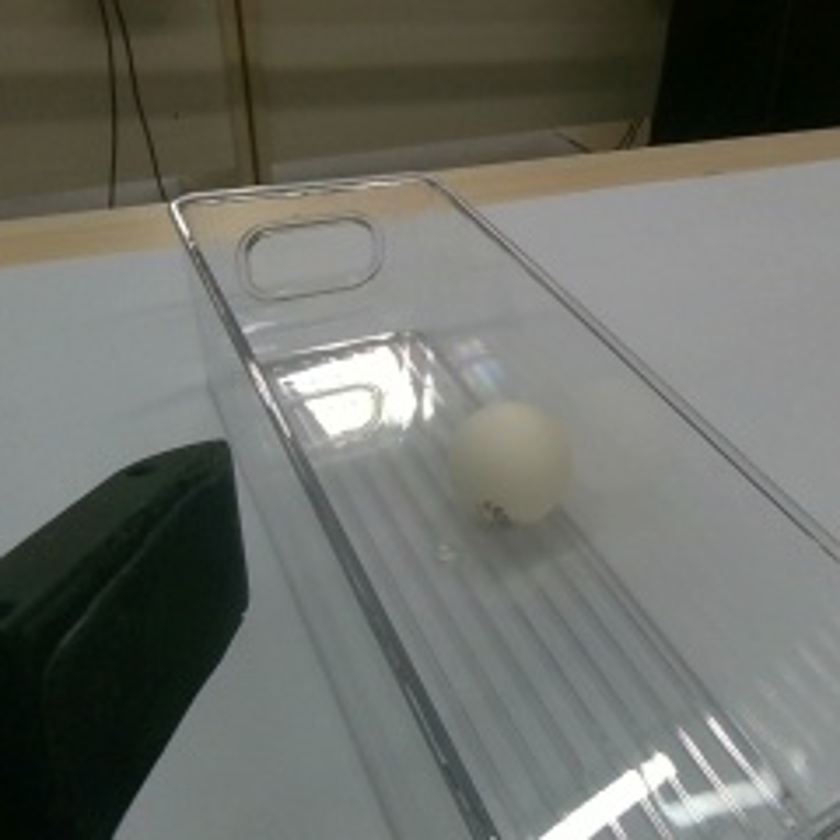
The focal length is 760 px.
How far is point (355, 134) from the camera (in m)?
1.565
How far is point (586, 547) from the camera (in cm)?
25.6
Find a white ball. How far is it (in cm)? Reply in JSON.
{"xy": [509, 449], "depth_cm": 23.5}
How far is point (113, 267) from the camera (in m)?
0.355
